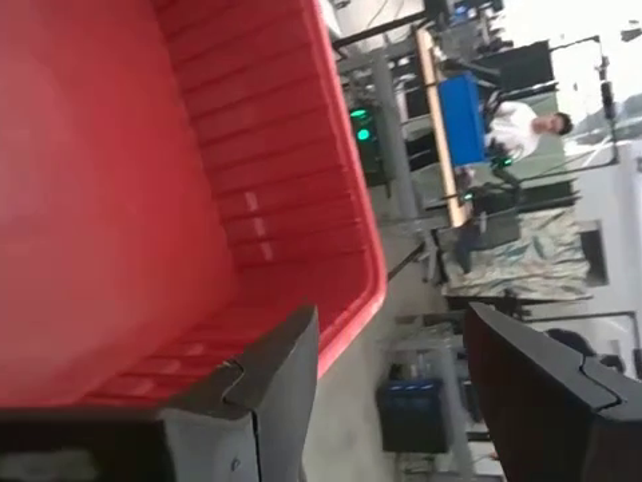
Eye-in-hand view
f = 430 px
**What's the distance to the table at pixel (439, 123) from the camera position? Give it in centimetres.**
Roughly 268.8 centimetres.

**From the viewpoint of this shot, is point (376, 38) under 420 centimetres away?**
Yep.

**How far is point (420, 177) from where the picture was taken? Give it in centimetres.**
Its depth is about 304.5 centimetres.

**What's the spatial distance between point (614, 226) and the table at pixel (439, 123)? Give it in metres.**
I get 2.193 metres.

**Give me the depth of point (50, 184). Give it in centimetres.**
Its depth is about 40.1 centimetres.

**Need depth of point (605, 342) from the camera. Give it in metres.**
Close to 3.422 metres.

